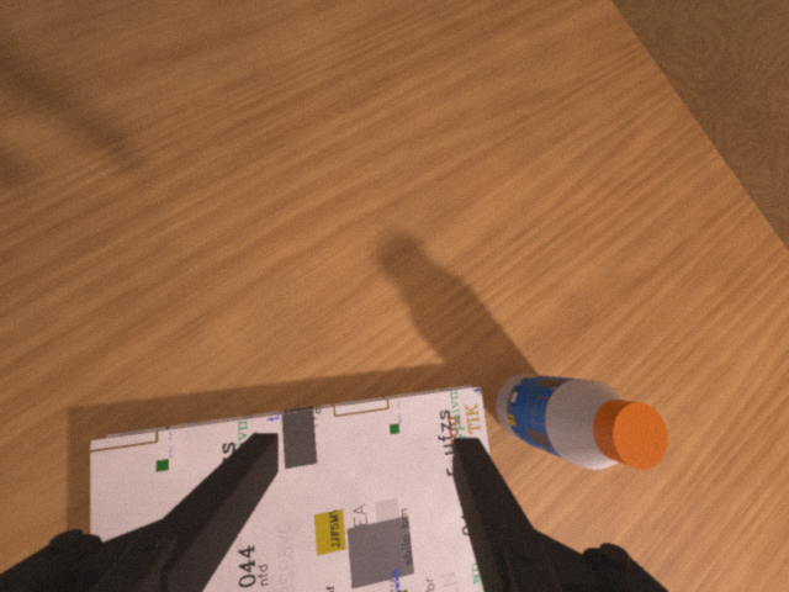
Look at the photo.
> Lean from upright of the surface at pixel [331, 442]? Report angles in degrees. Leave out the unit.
90
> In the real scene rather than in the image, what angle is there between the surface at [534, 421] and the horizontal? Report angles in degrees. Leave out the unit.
90
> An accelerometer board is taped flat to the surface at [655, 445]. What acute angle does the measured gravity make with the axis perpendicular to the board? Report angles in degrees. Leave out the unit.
0
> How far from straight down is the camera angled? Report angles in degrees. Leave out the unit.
15
